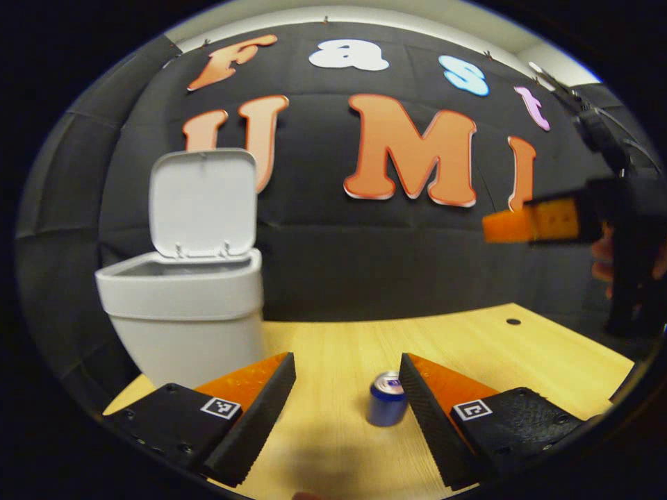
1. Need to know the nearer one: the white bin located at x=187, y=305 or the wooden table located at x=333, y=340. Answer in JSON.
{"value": "white bin"}
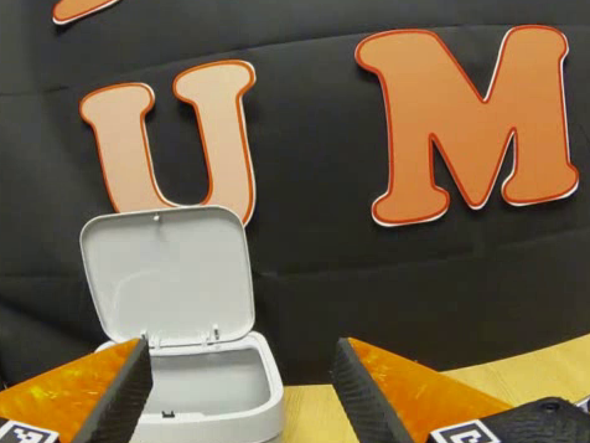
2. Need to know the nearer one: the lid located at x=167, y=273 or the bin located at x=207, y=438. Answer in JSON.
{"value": "bin"}
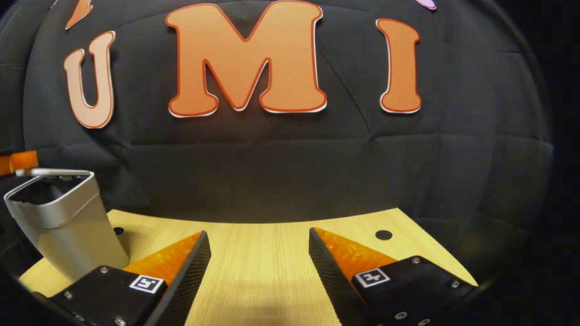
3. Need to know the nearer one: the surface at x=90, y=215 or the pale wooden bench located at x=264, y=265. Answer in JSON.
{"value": "surface at x=90, y=215"}
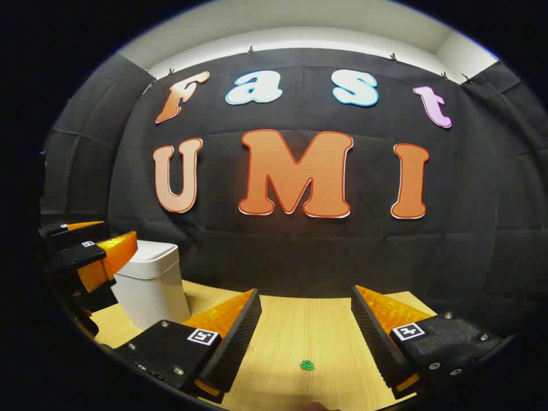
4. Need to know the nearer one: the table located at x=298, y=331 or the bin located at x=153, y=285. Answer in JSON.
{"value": "bin"}
